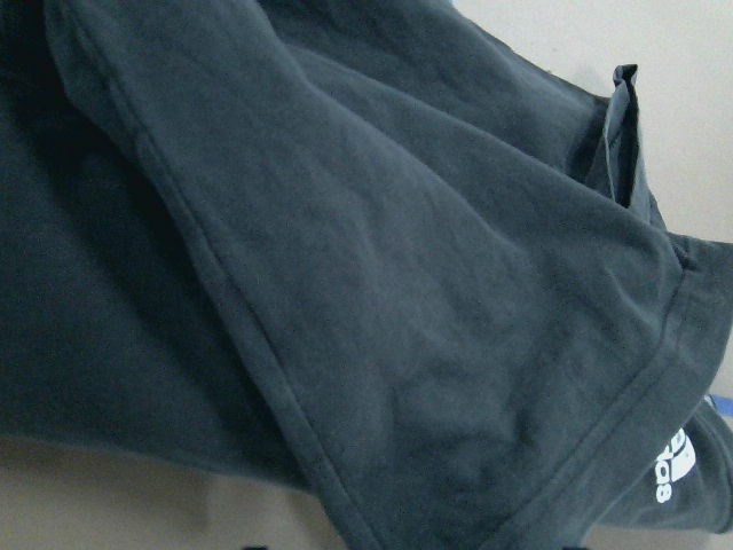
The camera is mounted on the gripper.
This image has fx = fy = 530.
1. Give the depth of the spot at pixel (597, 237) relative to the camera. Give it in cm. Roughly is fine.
~22 cm
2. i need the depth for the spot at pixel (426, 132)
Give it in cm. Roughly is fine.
~21 cm
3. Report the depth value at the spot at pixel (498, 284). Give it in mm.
~205 mm
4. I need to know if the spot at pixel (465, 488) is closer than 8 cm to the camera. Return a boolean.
false
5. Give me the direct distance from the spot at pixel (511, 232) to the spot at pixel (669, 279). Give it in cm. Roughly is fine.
~7 cm
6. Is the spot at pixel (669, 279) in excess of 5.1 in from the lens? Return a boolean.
true
